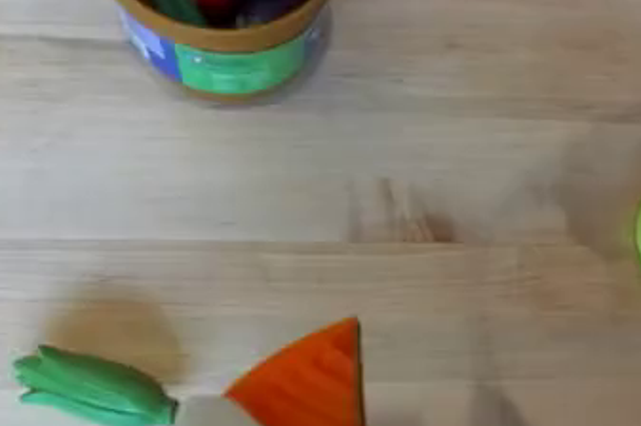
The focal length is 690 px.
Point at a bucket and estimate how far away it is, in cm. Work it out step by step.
Pixel: (231, 65)
Edge pixels: (130, 35), (320, 35)
Size in pixels = 320 − 130 = 190 px
Actual size ≈ 11.0 cm
Distance from the camera = focal length × actual size / size in pixels = 690 × 11.0 / 190 = 39.9 cm
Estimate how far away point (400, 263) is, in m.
0.46
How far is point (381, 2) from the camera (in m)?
0.49
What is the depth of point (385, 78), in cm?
48.2
